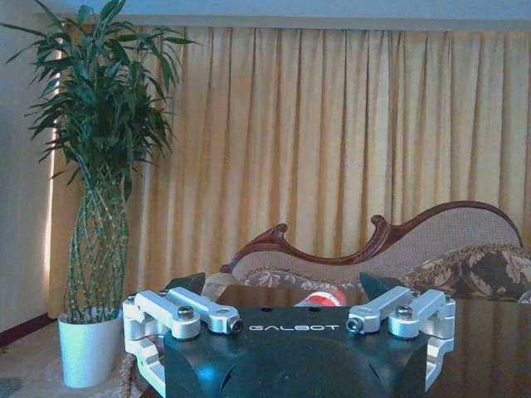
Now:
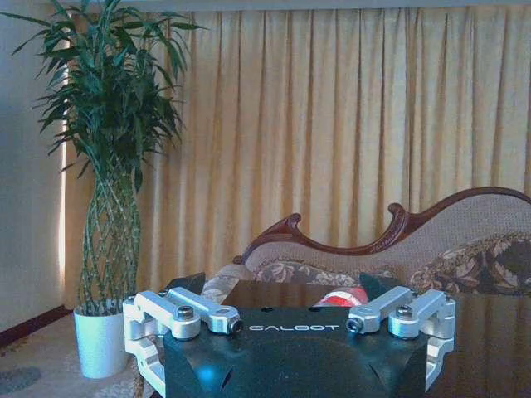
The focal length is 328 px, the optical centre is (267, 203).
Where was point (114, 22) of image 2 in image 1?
[108, 35]
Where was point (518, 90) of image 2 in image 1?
[492, 111]
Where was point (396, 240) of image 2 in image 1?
[378, 251]
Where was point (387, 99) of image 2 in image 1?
[371, 115]
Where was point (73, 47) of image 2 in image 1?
[67, 57]
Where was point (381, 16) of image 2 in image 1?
[365, 37]
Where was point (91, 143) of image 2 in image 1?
[82, 151]
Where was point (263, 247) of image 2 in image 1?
[250, 256]
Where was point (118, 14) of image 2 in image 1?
[112, 27]
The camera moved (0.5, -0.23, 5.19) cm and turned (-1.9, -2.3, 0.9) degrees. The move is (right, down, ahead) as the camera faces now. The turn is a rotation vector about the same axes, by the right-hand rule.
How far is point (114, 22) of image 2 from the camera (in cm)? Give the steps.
In image 1: (108, 35)
Lens distortion: small
Without the rotation = (108, 35) rotated by (1.9, 2.3, -0.9) degrees = (119, 27)
Shift in x = 119 − 114 = 5 px, too small to triangulate
Depth by eye ≈ 187.7 cm
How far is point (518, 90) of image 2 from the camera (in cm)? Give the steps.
In image 1: (492, 111)
Lens distortion: small
Without the rotation = (492, 111) rotated by (1.9, 2.3, -0.9) degrees = (513, 92)
Shift in x = 513 − 518 = -5 px, too small to triangulate
Depth by eye ≈ 223.9 cm
